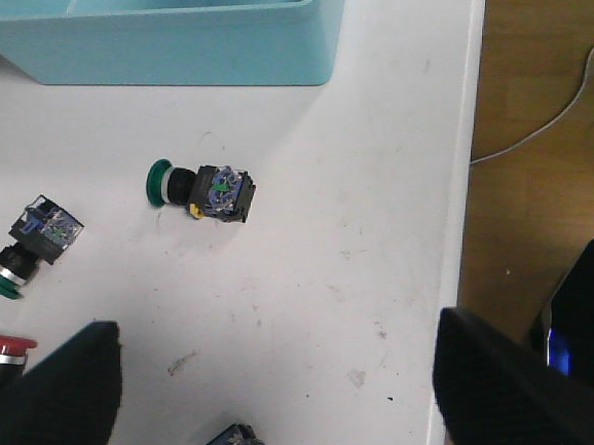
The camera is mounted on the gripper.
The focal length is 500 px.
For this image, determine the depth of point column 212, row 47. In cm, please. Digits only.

36.8

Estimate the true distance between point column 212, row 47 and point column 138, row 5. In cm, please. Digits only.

17.5

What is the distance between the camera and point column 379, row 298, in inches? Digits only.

13.3

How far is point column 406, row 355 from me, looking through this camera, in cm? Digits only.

32.3

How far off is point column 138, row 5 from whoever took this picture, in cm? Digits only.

48.9

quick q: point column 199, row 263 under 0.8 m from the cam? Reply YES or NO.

YES.

